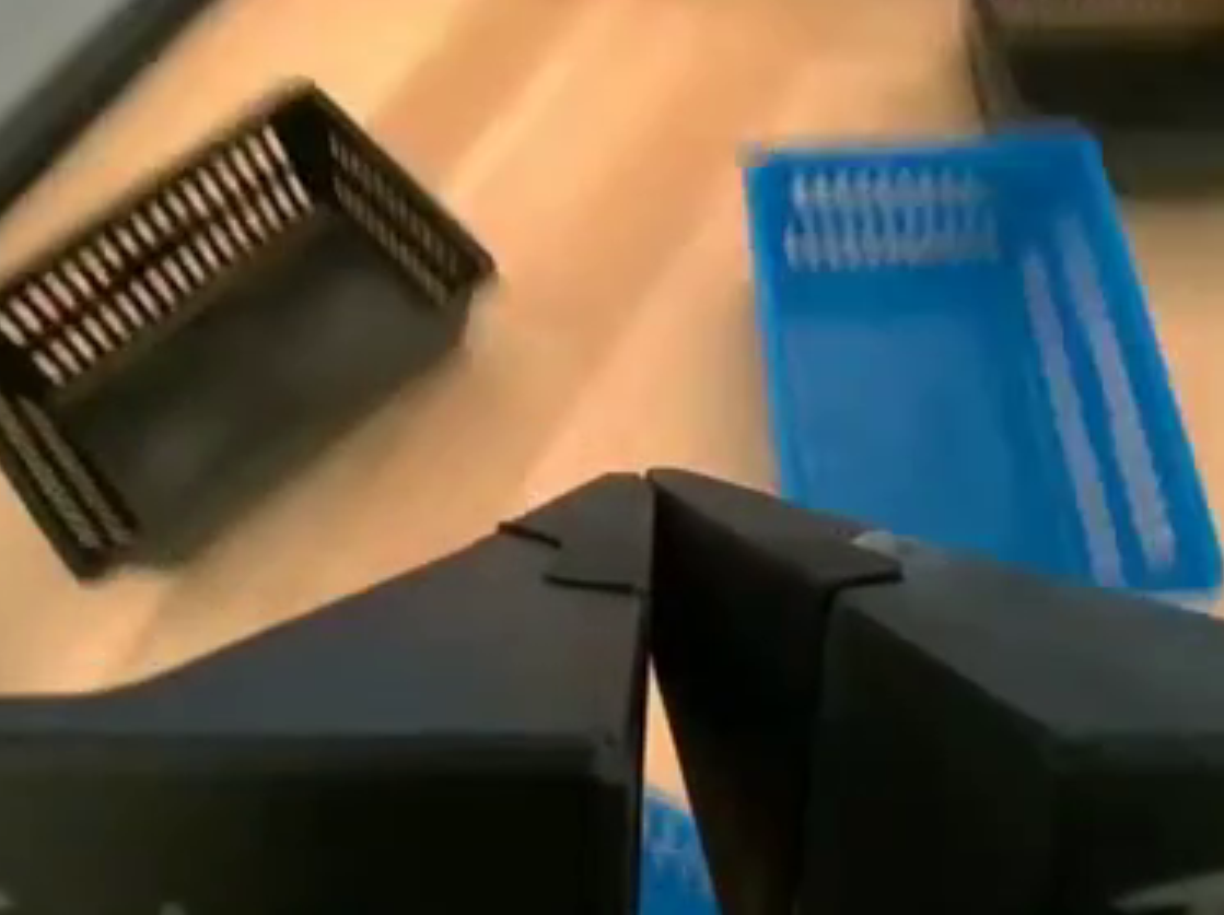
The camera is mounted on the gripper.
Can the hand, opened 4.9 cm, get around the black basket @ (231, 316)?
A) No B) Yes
A
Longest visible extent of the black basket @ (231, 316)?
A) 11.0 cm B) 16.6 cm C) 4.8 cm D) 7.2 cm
B
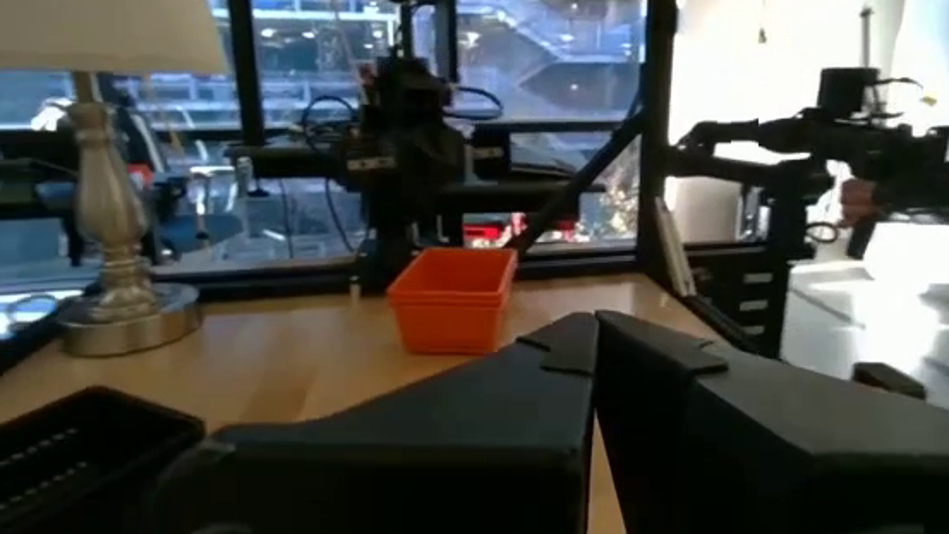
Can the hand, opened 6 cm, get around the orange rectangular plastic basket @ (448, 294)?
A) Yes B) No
B
